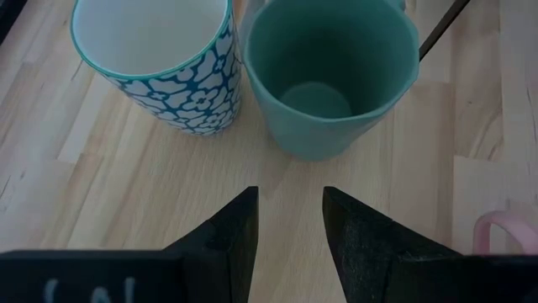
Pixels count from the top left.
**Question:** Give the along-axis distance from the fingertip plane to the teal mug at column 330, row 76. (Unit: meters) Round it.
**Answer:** 0.14 m

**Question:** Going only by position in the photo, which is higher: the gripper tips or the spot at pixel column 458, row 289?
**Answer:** the gripper tips

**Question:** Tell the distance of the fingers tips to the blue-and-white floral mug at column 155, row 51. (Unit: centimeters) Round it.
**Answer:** 11 cm

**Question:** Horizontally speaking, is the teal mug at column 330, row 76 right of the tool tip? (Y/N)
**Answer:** Y

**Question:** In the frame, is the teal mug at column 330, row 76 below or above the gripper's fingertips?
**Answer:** above

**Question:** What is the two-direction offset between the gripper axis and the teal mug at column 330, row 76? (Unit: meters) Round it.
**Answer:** 0.04 m right, then 0.04 m up

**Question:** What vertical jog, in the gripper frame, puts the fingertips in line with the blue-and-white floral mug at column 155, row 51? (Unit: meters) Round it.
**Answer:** 0.06 m up

